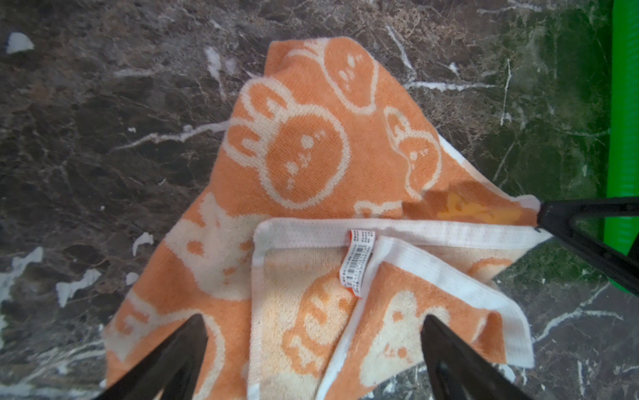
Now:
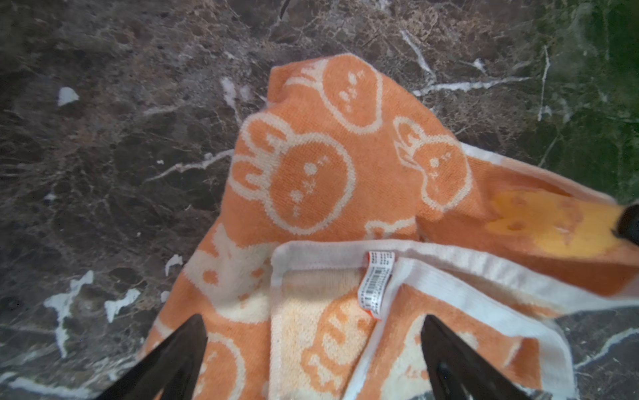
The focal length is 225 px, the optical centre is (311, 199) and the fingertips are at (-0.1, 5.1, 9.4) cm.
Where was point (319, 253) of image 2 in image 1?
[303, 231]
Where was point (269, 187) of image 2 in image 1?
[265, 155]
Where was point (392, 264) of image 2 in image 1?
[373, 242]
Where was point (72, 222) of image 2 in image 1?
[18, 189]
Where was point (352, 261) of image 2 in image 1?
[335, 239]
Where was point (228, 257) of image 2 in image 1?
[216, 226]
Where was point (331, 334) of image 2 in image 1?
[313, 314]
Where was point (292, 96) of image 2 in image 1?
[295, 65]
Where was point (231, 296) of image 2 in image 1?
[216, 269]
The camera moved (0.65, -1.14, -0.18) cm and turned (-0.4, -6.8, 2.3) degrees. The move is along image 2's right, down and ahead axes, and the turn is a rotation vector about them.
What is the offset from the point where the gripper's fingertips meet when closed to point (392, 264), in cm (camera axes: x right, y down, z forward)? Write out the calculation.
Same point in image 1: (373, 242)
Lens distortion: small, but non-square pixels can throw off triangulation
Depth by eye: about 12.3 cm
Right of the camera: about 4.5 cm
Down from the camera: about 3.3 cm
From the fingertips = (right, down, depth) - fingertips = (4.5, 3.3, 12.3) - (-0.1, 5.1, 9.4) = (4.6, -1.8, 2.9) cm
Would the fingertips close on that exact spot? no
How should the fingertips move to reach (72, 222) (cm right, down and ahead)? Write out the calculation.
Same point in image 1: (18, 189)
Lens distortion: small, but non-square pixels can throw off triangulation
Depth by eye: about 12.3 cm
Right of the camera: about -13.1 cm
Down from the camera: about 1.1 cm
From the fingertips = (right, down, depth) - fingertips = (-13.1, 1.1, 12.3) - (-0.1, 5.1, 9.4) = (-13.0, -4.0, 2.9) cm
Would the fingertips close on that exact spot? no
